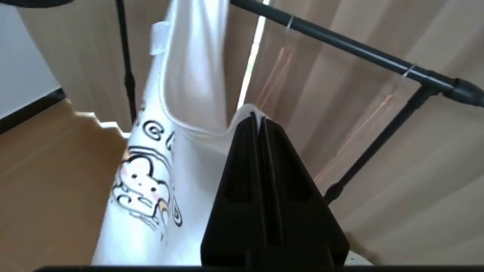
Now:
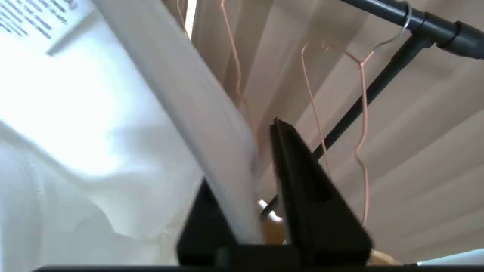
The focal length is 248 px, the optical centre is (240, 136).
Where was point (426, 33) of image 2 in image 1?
[429, 84]
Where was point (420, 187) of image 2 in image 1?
[466, 230]
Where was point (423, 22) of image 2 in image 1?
[427, 77]
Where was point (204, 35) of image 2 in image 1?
[262, 74]
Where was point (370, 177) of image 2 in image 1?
[409, 212]
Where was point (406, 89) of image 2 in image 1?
[441, 128]
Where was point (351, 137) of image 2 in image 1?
[389, 170]
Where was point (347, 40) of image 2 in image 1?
[382, 83]
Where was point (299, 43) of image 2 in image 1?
[341, 84]
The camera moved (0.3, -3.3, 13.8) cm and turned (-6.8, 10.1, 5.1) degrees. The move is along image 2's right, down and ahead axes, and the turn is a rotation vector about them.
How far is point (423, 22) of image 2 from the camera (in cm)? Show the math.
Same point in image 1: (427, 77)
Lens distortion: small
With the camera's turn undone = (427, 77) rotated by (6.8, -10.1, -5.1) degrees = (365, 39)
Parallax in x = 365 - 423 = -58 px
Pixels from centre = 365 - 240 = 125 px
Depth = (focal length * move right - pixels from centre * move ahead) / parallax = (248 * 0.3 - 125 * 13.8) / (-58) = (74.4 - 1725) / (-58) = -1650.6 / (-58) = 28.5 cm
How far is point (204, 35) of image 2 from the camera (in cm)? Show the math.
Same point in image 1: (262, 74)
Lens distortion: small
With the camera's turn undone = (262, 74) rotated by (6.8, -10.1, -5.1) degrees = (211, 42)
Parallax in x = 211 - 204 = 7 px, too small to triangulate
Estimated depth ≈ 67.7 cm
